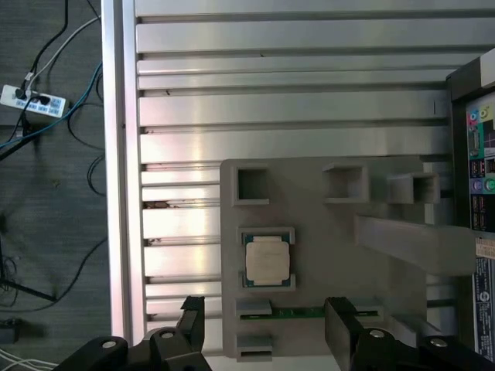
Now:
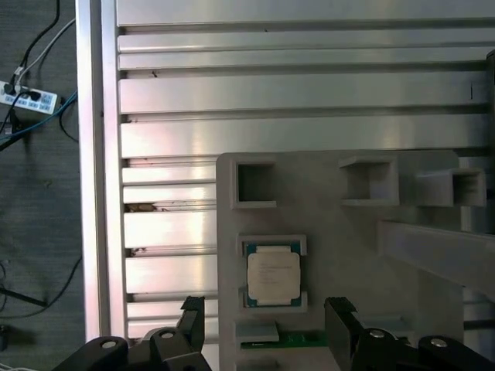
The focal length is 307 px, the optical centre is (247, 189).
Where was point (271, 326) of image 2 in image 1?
[265, 302]
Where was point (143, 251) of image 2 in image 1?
[158, 241]
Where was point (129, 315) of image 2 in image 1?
[147, 295]
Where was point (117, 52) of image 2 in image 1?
[137, 75]
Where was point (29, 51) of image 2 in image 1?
[39, 57]
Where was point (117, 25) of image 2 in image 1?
[136, 51]
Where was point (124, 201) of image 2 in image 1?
[143, 199]
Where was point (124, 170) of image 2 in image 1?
[142, 173]
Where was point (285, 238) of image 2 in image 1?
[276, 230]
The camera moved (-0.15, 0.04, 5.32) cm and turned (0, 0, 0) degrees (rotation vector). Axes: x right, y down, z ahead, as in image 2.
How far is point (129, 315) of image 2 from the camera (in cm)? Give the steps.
Match in image 1: (147, 295)
Lens distortion: small
Corrected for the turn = (147, 295) rotated by (0, 0, 0) degrees = (147, 295)
Shift in y = 295 - 315 = -20 px
Pixels from centre = 295 - 189 = 106 px
Depth = (focal length * move down - pixels from centre * move ahead) / shift = (307 * 0.04 - 106 * 5.32) / (-20) = (12.28 - 563.92) / (-20) = -551.64 / (-20) = 27.6 cm
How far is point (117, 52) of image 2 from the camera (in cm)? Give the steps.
Match in image 1: (137, 75)
Lens distortion: small
Corrected for the turn = (137, 75) rotated by (0, 0, 0) degrees = (137, 75)
Shift in y = 75 - 52 = 23 px
Pixels from centre = 75 - 189 = -114 px
Depth = (focal length * move down - pixels from centre * move ahead) / shift = (307 * 0.04 - (-114) * 5.32) / 23 = (12.28 - (-606.48)) / 23 = 618.76 / 23 = 26.9 cm
